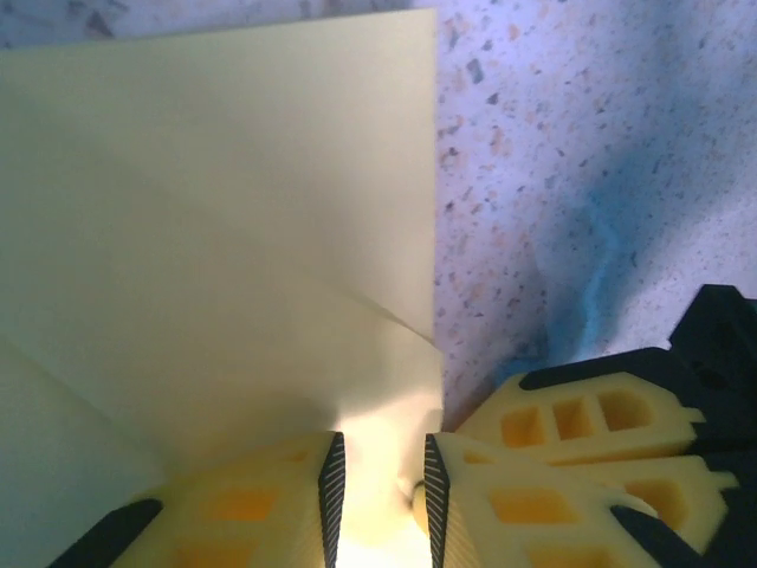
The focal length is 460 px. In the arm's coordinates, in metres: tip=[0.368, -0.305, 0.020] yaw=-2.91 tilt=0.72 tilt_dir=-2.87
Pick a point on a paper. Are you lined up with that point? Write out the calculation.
Paper: pixel (217, 198)
Spot straight below the gripper: (359, 429)
Offset right in the picture ~ -0.023 m
Offset up in the picture ~ 0.055 m
Picture right, in the arm's axes = (cos(yaw), sin(yaw)) = (cos(-2.91), sin(-2.91)) = (-0.973, -0.230)
Picture up, in the arm's axes = (-sin(yaw), cos(yaw)) = (0.230, -0.973)
Move = offset right * picture right + offset up * picture up = -0.023 * (-0.973, -0.230) + 0.055 * (0.230, -0.973) = (0.035, -0.048) m
Goal = tip + move = (0.368, -0.305) + (0.035, -0.048) = (0.403, -0.353) m
Length of the move = sqrt(0.035**2 + (-0.048)**2) = 0.059 m
Lined up (within 0.02 m)? 0.059 >= 0.02, so no
